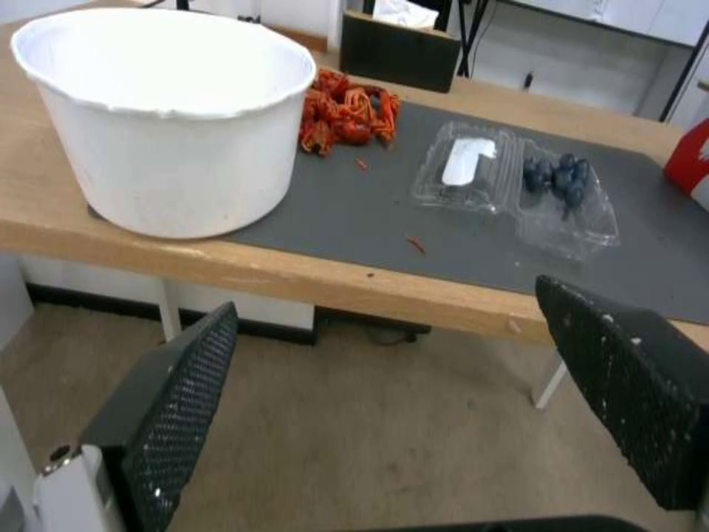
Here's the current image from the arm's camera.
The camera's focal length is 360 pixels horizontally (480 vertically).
**Question:** At what distance from the camera does the spot at pixel column 278, row 462 appear (centimetres)? Answer in a sentence.
**Answer:** From where the picture was taken, the spot at pixel column 278, row 462 is about 97.2cm away.

**Question:** The dark grey rectangular mat at column 354, row 206 closer than the spot at pixel column 543, row 58? Answer yes or no.
**Answer:** Yes.

**Question:** Calculate the distance from the dark grey rectangular mat at column 354, row 206 to the spot at pixel column 273, row 408. (in centimetres) Answer in a sentence.
**Answer:** The 3D distance between the dark grey rectangular mat at column 354, row 206 and the spot at pixel column 273, row 408 comes to 83.0cm.

**Question:** So how much further back is the spot at pixel column 264, row 445 than the spot at pixel column 432, row 262, then (centimetres)? Answer in a sentence.
**Answer:** The spot at pixel column 264, row 445 is more remote from the camera than the spot at pixel column 432, row 262 by 67.5cm.

**Question:** What's the z-distance of the spot at pixel column 306, row 191 from the camera (centimetres)? Answer in a sentence.
**Answer:** In this image, the depth of the spot at pixel column 306, row 191 is roughly 36.7cm.

